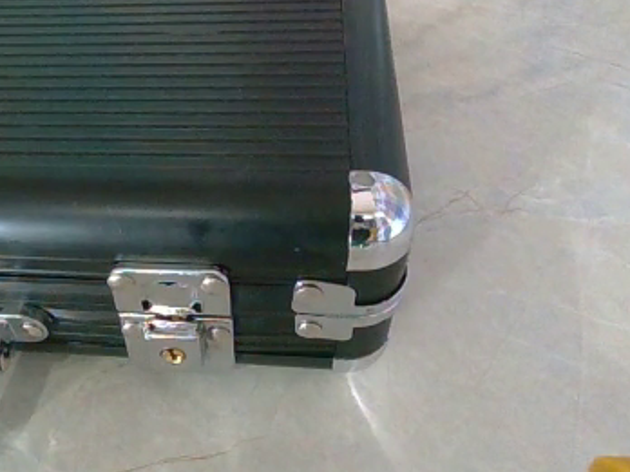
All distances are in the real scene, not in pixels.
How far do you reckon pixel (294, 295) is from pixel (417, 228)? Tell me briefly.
0.086 m
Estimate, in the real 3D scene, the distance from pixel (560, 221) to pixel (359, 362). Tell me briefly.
approx 0.089 m
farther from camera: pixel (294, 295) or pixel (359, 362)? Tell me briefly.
Pixel (359, 362).
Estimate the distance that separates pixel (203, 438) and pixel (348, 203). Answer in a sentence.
They're about 0.075 m apart.
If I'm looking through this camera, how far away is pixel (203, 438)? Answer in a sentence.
It's about 0.181 m away.
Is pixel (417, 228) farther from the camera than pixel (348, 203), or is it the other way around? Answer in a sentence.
My answer is pixel (417, 228).
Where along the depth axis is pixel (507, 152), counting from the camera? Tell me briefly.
0.262 m.
